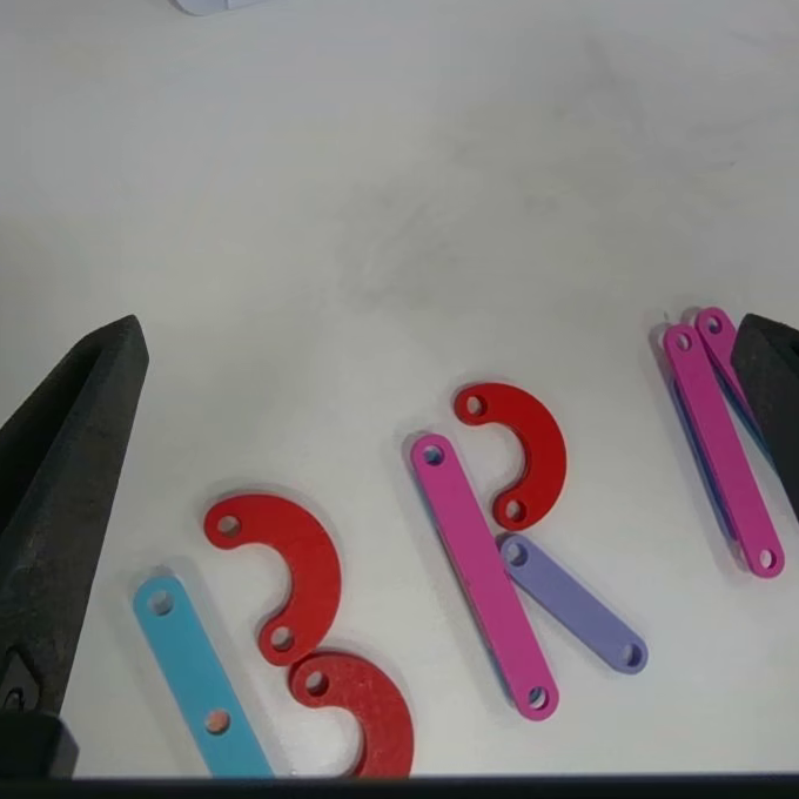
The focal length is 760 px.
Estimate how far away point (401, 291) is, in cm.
35.7
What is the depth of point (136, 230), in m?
0.332
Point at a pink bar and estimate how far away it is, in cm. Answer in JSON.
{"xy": [509, 636], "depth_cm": 32.5}
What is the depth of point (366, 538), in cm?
32.9
